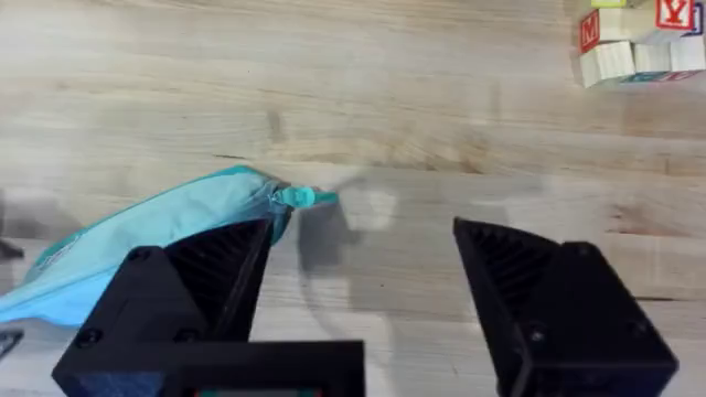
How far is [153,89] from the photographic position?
38.4cm

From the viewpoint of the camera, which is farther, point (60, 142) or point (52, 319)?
point (60, 142)

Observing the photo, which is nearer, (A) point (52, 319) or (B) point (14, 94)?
(A) point (52, 319)

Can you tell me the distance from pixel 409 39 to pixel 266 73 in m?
0.140

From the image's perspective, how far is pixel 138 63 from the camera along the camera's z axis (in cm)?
38.5

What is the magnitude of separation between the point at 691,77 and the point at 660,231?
14.8 centimetres

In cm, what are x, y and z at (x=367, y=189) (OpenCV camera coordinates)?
(0.9, -0.4, 37.6)

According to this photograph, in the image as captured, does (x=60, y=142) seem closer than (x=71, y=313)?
No

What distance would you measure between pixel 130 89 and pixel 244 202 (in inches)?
6.71

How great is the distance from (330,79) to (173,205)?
0.179 m

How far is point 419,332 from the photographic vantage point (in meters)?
0.369

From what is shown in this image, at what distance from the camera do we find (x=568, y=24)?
38.2cm

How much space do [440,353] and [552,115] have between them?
0.801ft

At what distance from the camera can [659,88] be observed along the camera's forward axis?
1.240 ft

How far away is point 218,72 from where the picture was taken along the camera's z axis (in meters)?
0.384

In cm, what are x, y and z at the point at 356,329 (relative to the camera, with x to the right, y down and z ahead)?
(-0.1, 12.5, 37.0)

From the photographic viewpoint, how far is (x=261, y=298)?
1.224ft

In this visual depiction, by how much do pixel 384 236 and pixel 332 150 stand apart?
9.4cm

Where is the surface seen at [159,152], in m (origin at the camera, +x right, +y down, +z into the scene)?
(-0.187, -0.038, 0.381)

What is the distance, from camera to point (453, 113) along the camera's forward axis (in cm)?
37.9

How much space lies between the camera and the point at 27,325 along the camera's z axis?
37.4 cm
